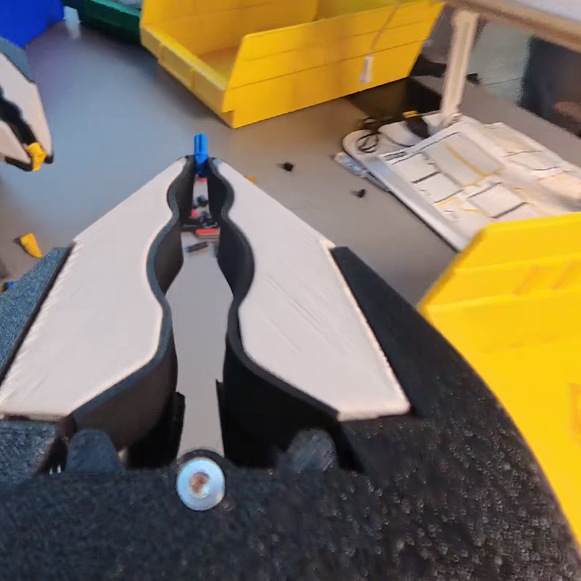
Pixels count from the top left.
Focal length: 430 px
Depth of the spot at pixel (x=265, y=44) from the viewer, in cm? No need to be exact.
36 cm
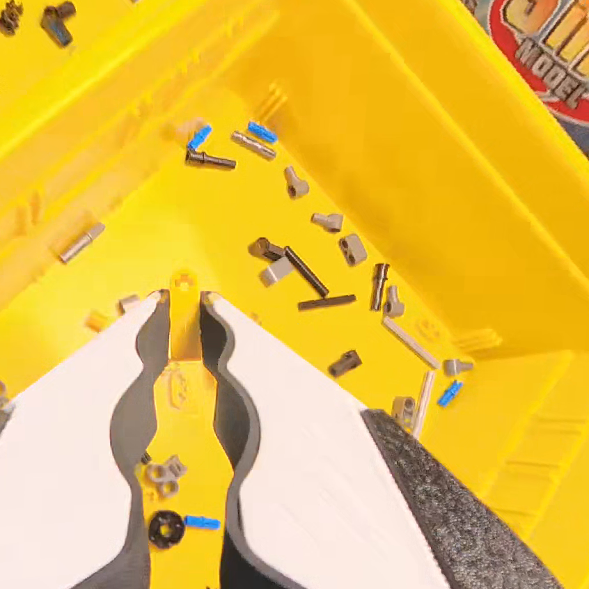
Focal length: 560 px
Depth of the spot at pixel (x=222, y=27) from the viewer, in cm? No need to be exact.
19 cm
